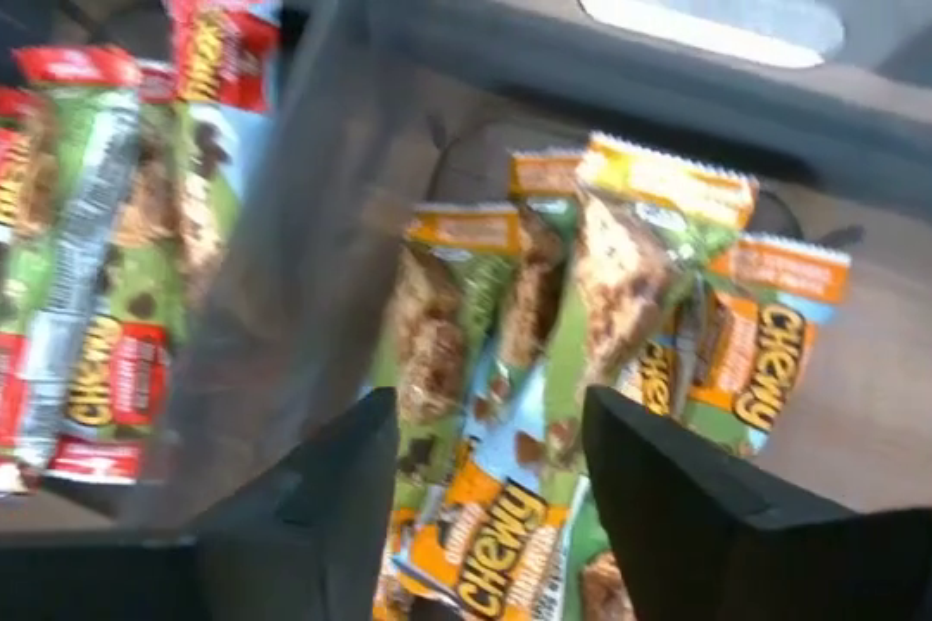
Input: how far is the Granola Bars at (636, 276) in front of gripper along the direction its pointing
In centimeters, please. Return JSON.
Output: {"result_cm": 2.8}
